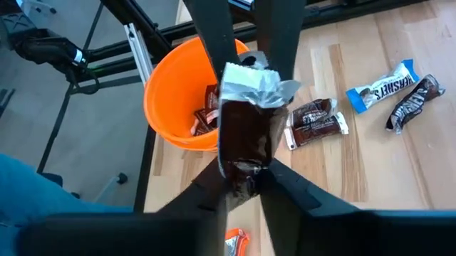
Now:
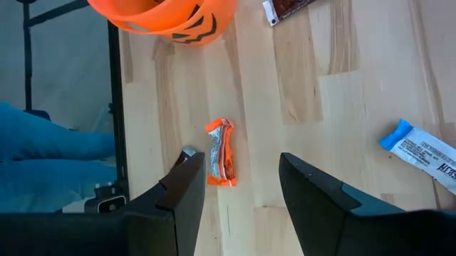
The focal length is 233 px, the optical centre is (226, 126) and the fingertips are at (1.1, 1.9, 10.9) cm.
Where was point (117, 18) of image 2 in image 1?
[169, 137]
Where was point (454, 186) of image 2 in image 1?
out of view
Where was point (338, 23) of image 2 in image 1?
[348, 157]
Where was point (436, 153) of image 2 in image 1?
out of view
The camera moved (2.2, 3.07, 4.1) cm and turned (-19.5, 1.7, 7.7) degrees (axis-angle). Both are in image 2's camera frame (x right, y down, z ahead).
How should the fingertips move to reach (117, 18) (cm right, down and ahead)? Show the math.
In image 1: (169, 137)
Lens distortion: small
Corrected for the turn = (169, 137) rotated by (19.5, -1.7, -7.7) degrees = (156, 64)
Shift in y = 64 - 18 = 46 px
Pixels from centre = 64 - 126 = -62 px
Depth = (focal length × move down - pixels from centre × move ahead) / shift = (233 × 3.07 - (-62) × 4.1) / 46 = (715.31 - (-254.2)) / 46 = 969.51 / 46 = 21.1 cm
Right of the camera ≈ -10.0 cm
Down from the camera ≈ -9.9 cm
Offset = (right, down, depth) - fingertips = (-10.0, -9.9, 21.1) - (1.1, 1.9, 10.9) = (-11.1, -11.8, 10.2) cm
If I closed now, would that point be between the fingertips? no
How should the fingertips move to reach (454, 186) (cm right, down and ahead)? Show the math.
In image 1: out of view, so can't triangulate
Depth by eye ≈ 19.7 cm
Right of the camera ≈ 19.5 cm
Down from the camera ≈ 5.2 cm
Offset = (right, down, depth) - fingertips = (19.5, 5.2, 19.7) - (1.1, 1.9, 10.9) = (18.4, 3.3, 8.8) cm
If I closed now, would that point be between the fingertips? no
